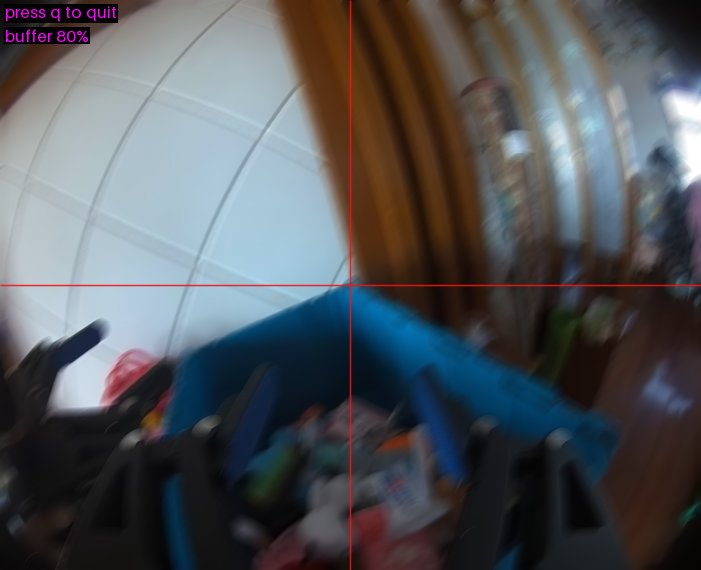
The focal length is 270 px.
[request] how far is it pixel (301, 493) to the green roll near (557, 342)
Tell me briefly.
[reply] Close to 44.8 inches.
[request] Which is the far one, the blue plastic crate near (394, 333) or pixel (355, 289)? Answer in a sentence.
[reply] Pixel (355, 289) is deeper.
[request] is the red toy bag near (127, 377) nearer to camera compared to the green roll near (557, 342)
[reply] Yes
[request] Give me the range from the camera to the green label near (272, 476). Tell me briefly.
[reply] 12.2 inches or so.
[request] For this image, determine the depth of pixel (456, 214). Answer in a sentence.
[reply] The depth is 31.7 inches.
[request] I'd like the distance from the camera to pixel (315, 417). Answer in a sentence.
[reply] The camera is 19.4 inches from pixel (315, 417).
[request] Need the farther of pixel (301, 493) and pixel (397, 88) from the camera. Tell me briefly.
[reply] Probably pixel (397, 88).
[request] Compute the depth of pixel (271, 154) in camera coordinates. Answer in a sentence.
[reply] The camera is 27.0 inches from pixel (271, 154).
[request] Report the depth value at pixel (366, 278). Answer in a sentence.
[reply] It's about 30.8 inches away.
